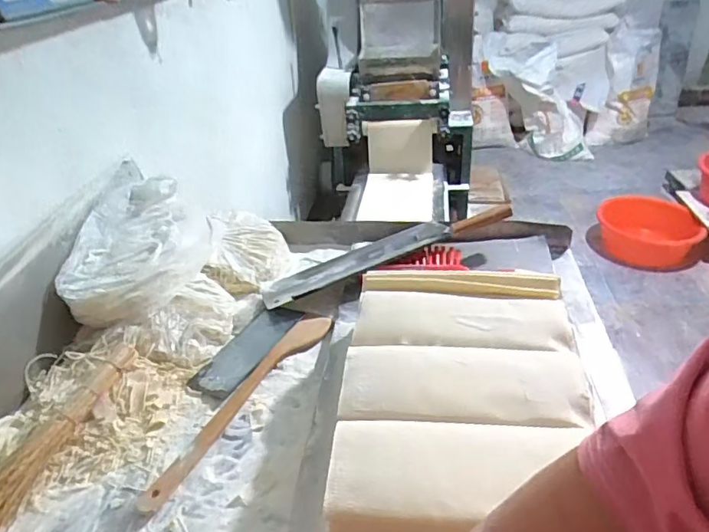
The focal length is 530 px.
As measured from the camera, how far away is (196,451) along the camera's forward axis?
65.2 centimetres

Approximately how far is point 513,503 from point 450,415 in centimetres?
18.6

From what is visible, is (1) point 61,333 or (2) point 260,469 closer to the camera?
(2) point 260,469

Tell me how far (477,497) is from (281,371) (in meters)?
0.383

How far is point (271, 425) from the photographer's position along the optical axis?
0.682 m

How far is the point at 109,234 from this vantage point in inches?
34.39

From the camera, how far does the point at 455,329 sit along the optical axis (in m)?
0.633

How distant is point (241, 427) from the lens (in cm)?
68.5

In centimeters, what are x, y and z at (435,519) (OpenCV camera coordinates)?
(6.8, 21.3, 44.2)

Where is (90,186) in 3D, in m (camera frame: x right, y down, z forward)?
(-0.433, -0.130, 0.860)

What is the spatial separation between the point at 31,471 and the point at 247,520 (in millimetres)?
257

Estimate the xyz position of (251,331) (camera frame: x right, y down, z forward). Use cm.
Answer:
(-16.3, 10.4, 83.6)

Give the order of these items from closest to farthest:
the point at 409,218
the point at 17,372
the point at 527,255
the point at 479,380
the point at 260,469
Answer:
the point at 479,380
the point at 260,469
the point at 17,372
the point at 527,255
the point at 409,218

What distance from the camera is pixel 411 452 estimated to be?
50.0 centimetres

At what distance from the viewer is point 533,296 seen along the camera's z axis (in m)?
0.693

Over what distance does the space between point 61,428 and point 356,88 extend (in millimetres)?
1836

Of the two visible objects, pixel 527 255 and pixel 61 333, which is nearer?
pixel 61 333

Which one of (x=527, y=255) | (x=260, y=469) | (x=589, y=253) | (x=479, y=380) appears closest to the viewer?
(x=479, y=380)

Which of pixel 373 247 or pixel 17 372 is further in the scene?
pixel 373 247

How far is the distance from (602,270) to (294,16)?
1.815 meters

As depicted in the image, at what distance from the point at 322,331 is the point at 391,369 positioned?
267 mm

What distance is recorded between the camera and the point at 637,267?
2513 millimetres

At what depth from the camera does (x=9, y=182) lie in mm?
712
